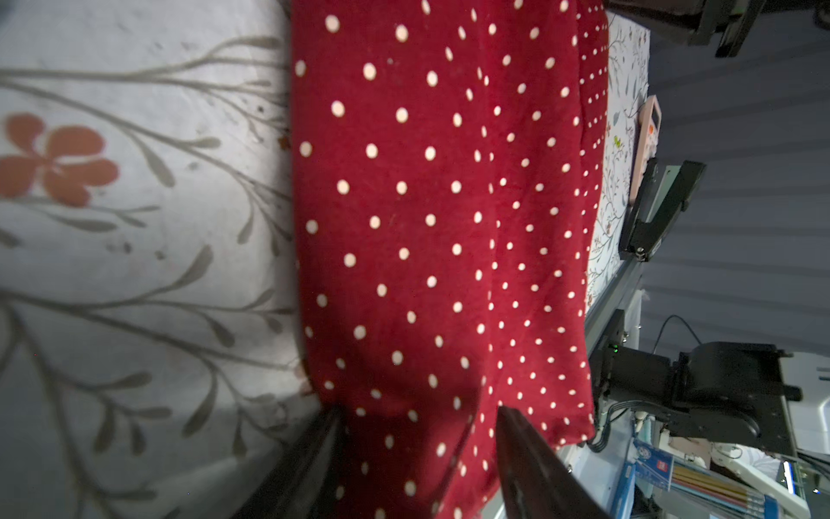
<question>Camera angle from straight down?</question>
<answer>46 degrees</answer>
